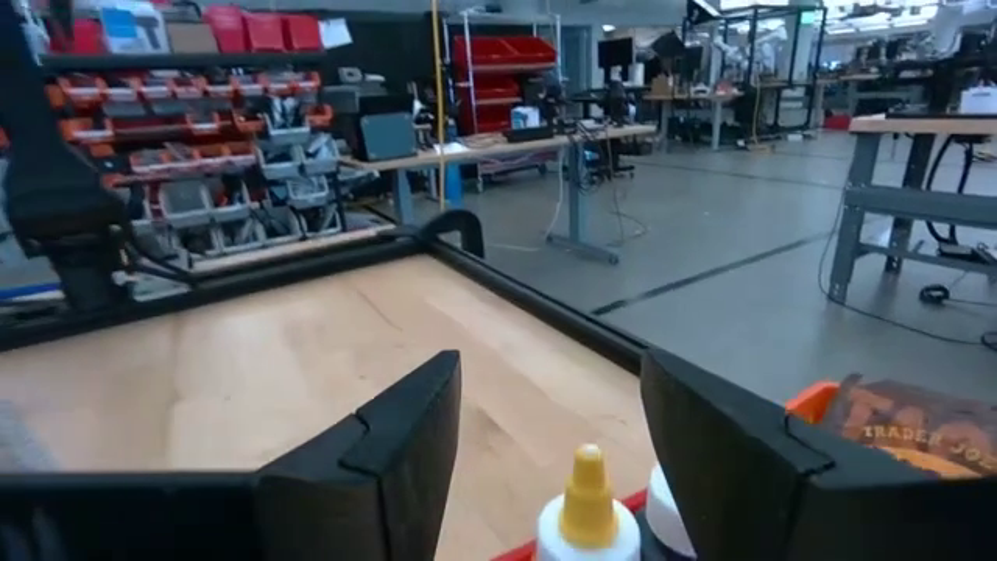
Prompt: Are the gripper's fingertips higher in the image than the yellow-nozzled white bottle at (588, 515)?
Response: Yes.

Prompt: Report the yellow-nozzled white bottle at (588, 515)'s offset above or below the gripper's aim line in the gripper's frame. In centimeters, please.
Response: Looks like 4.1 centimetres down.

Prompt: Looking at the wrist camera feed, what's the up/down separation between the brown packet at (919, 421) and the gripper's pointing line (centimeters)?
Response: Approximately 7.8 centimetres down.

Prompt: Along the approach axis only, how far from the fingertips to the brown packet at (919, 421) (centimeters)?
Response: It's 8.7 centimetres.

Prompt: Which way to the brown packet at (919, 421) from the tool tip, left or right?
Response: Confirmed: right.

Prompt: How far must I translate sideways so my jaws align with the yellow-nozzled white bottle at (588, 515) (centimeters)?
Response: 1.1 centimetres to the right, more or less.

